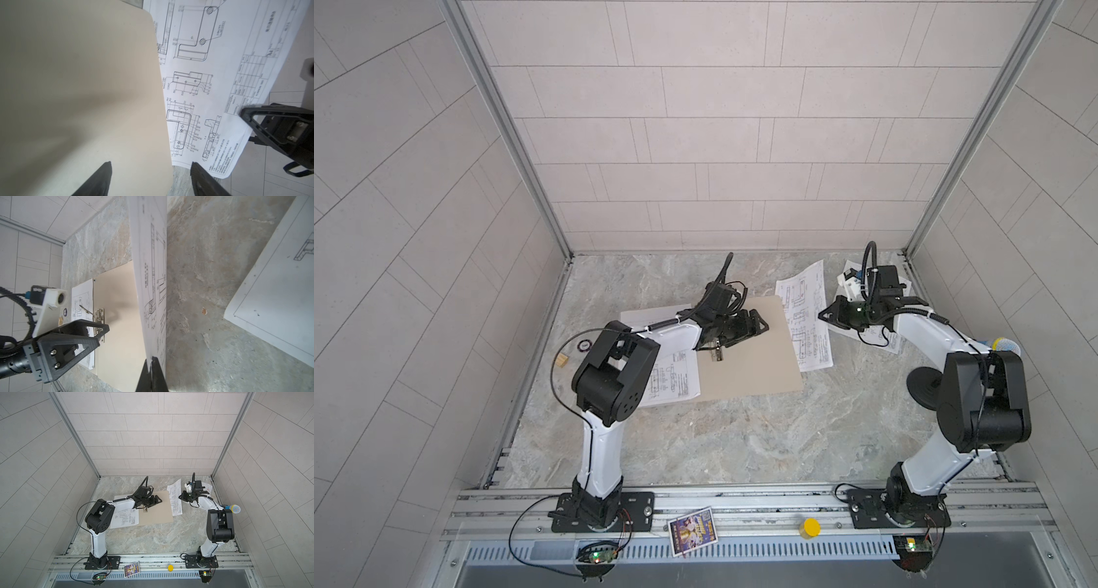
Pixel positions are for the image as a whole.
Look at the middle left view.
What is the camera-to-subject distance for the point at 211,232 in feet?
0.58

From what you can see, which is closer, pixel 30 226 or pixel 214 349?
pixel 214 349

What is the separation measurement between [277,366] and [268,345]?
0.02 metres

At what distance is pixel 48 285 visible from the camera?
2.166 ft

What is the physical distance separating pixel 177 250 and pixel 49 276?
80.2cm

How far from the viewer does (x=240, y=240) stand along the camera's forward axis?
0.15 metres

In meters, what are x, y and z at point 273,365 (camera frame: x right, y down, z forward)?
(0.145, 0.072, 0.130)

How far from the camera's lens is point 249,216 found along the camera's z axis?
0.15 meters

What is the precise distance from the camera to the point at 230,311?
0.16 m

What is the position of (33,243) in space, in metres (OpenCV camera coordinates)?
(-0.644, -0.294, 0.602)

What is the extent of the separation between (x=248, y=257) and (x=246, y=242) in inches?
0.76

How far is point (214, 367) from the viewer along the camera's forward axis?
16.6 centimetres

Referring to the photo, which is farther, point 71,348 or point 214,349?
point 71,348

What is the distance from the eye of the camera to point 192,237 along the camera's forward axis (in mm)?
195

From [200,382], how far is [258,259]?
0.19 metres

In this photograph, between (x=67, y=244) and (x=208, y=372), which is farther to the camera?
(x=67, y=244)

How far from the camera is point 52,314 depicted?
0.23m

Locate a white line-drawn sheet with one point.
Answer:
(149, 246)
